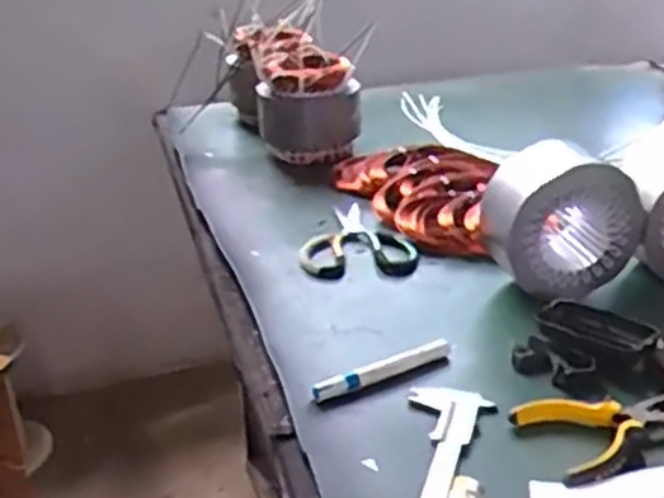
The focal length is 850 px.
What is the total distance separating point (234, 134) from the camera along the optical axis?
1371 millimetres

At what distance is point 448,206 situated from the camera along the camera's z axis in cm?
102.9

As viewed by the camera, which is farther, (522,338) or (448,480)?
(522,338)

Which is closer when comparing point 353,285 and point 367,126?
point 353,285

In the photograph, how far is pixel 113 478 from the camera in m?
1.793

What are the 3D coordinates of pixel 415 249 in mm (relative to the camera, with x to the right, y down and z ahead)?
(98, 1, 995)

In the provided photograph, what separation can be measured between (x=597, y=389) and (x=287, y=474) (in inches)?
11.55

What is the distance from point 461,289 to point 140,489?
105.1 cm

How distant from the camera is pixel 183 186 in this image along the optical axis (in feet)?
3.763

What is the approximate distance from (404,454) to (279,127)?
696mm

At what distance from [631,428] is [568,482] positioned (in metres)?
0.080

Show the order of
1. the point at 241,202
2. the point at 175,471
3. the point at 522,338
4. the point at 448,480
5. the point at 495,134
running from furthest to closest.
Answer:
1. the point at 175,471
2. the point at 495,134
3. the point at 241,202
4. the point at 522,338
5. the point at 448,480

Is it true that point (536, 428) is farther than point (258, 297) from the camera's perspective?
No

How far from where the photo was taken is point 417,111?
1417 millimetres

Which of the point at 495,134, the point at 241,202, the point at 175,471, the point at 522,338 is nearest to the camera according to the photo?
the point at 522,338

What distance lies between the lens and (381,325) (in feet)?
2.739

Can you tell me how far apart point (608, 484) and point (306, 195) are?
0.631 metres

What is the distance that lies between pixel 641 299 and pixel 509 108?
27.74 inches

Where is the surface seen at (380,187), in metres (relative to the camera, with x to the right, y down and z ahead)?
(0.065, -0.083, 1.147)

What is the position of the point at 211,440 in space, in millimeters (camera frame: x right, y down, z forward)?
(-258, 409, 1840)

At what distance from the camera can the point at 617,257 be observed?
882 millimetres

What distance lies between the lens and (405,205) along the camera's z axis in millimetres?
1066

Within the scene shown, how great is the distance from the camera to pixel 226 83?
1308 mm
